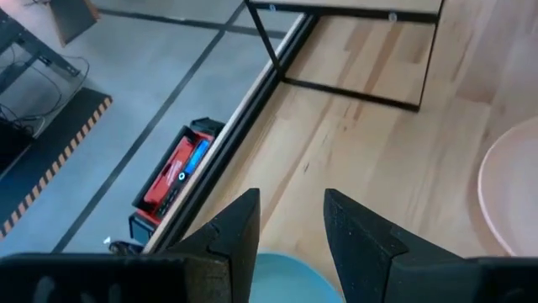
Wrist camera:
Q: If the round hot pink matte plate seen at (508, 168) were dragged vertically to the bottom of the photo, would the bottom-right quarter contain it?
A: yes
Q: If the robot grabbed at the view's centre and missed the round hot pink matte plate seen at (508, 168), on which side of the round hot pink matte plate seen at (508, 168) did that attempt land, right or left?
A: left
